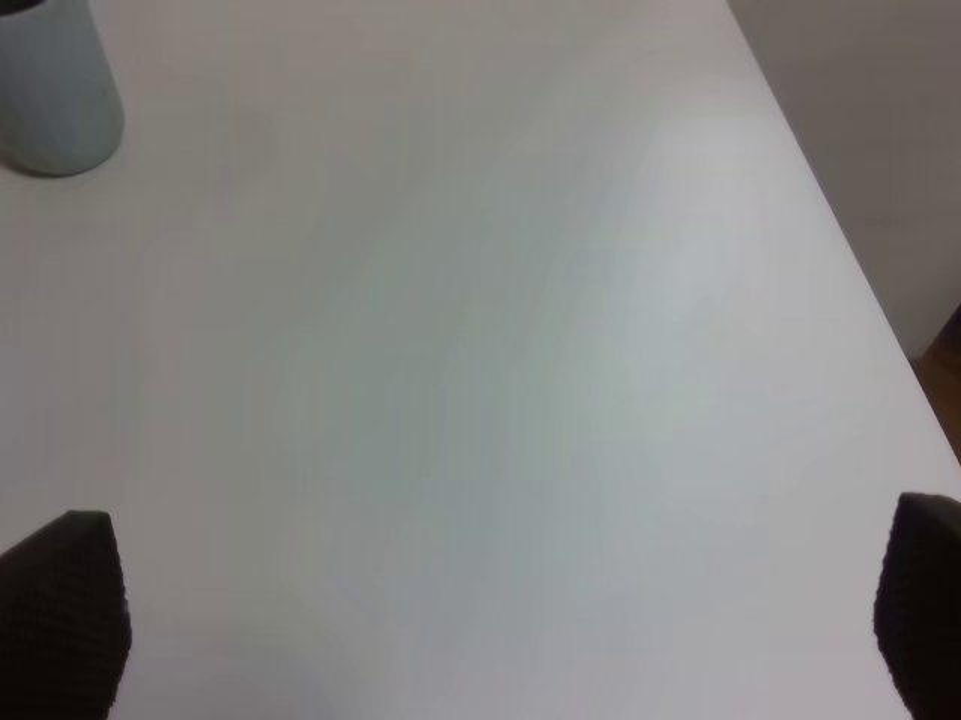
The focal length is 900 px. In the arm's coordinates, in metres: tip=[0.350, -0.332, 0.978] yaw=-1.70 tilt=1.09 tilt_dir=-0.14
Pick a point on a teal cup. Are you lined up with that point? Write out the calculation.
Teal cup: at (53, 92)
Where the gripper would land if lowered straight down: below the image
Gap right in the image ~ -0.183 m
Gap up in the image ~ 0.291 m
Image right, in the arm's axes = (cos(yaw), sin(yaw)) = (cos(-1.70), sin(-1.70)) = (-0.129, -0.992)
Image up, in the arm's axes = (-sin(yaw), cos(yaw)) = (0.992, -0.129)
Move = gap right * image right + gap up * image up = -0.183 * (-0.129, -0.992) + 0.291 * (0.992, -0.129) = (0.312, 0.144) m
Goal = tip + move = (0.350, -0.332) + (0.312, 0.144) = (0.662, -0.188) m
Distance to move = sqrt(0.312**2 + 0.144**2) = 0.344 m
Lined up (within 0.02 m)? 0.344 >= 0.02, so no
